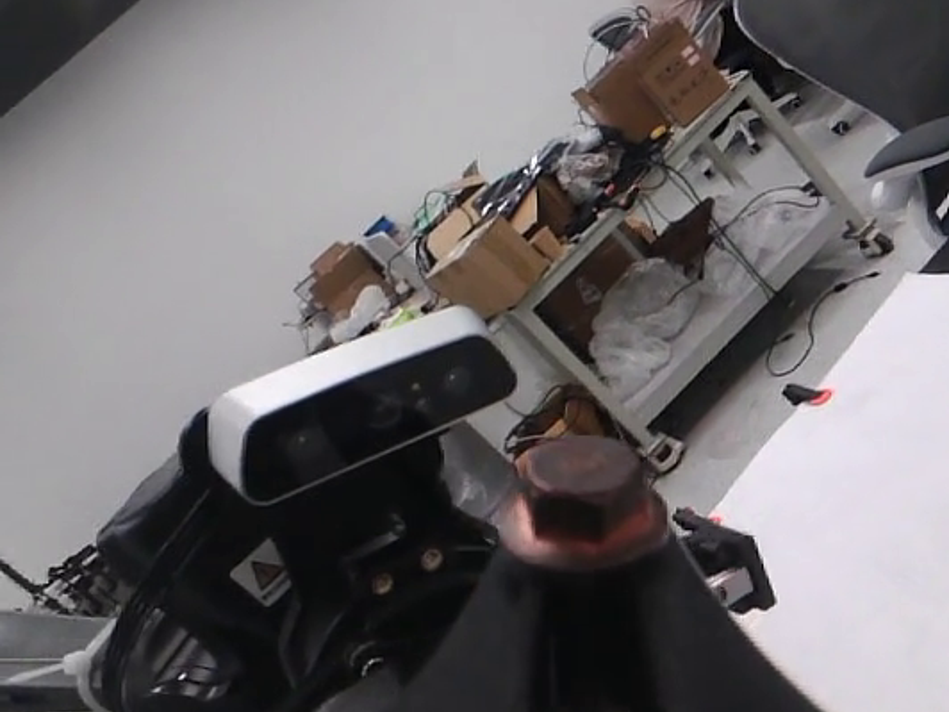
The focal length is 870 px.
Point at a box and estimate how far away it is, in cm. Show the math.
Location: (493, 266)
Endpoints: (460, 244), (516, 300)
Span in the image = sqrt((516 - 460)^2 + (300 - 244)^2) = 79 px
Real span ≈ 19.1 cm
Depth = focal length * real span / span in the image = 870 * 19.1 / 79 = 210.3 cm
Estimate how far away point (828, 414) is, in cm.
77.1
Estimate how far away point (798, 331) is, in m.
2.269
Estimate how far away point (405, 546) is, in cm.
25.5
